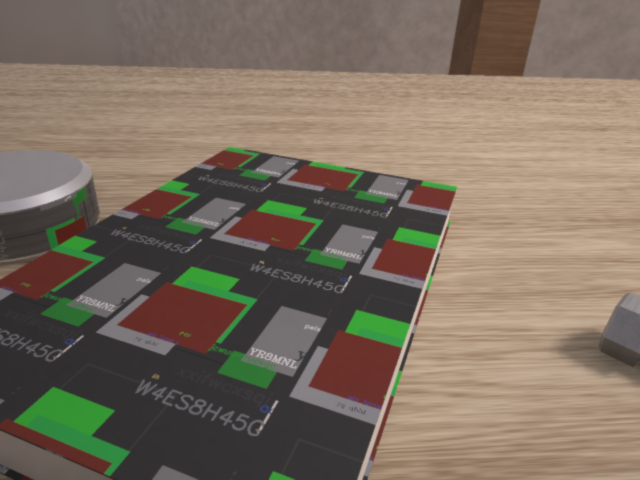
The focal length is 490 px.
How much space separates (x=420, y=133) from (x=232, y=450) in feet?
1.323

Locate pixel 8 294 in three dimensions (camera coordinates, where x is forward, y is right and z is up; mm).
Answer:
(190, -122, -21)

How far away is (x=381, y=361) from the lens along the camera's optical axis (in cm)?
16.7

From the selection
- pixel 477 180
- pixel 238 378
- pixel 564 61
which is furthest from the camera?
pixel 564 61

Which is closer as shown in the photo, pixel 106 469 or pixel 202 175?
pixel 106 469

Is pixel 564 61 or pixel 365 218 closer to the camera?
pixel 365 218

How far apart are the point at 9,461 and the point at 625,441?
0.206 metres

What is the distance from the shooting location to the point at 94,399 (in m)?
0.148

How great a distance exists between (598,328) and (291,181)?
181 mm

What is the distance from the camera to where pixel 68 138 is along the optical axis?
0.426 metres

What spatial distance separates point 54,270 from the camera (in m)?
0.206

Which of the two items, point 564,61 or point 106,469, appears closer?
point 106,469

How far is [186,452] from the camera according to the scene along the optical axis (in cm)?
13.3

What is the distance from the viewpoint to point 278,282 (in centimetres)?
20.5

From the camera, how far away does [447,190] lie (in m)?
0.297

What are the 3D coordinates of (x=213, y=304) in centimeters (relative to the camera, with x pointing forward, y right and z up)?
(19.0, -4.2, -2.5)

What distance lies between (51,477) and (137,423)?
0.033 metres

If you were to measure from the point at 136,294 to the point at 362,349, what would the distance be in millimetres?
92

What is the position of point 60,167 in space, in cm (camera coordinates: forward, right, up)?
(27.9, -14.8, 4.1)

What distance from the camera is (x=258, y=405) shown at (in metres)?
0.148

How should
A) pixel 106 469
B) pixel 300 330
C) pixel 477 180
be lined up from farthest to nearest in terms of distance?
pixel 477 180 → pixel 300 330 → pixel 106 469

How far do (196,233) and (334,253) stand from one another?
0.226ft

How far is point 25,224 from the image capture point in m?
0.244
